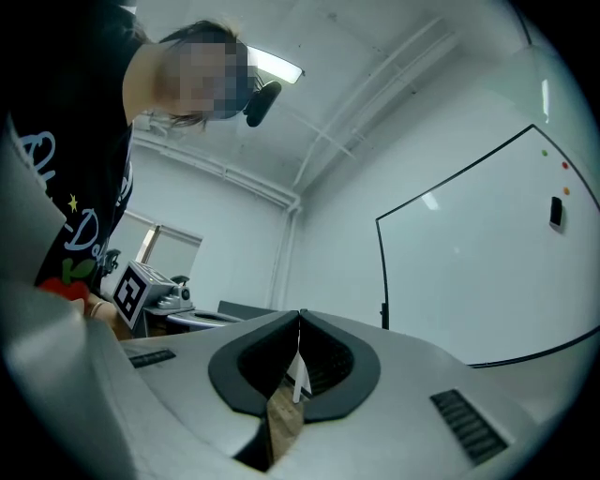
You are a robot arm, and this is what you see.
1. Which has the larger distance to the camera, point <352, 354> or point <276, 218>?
point <276, 218>
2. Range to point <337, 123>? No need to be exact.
roughly 170 cm
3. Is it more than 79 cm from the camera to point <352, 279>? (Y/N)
Y
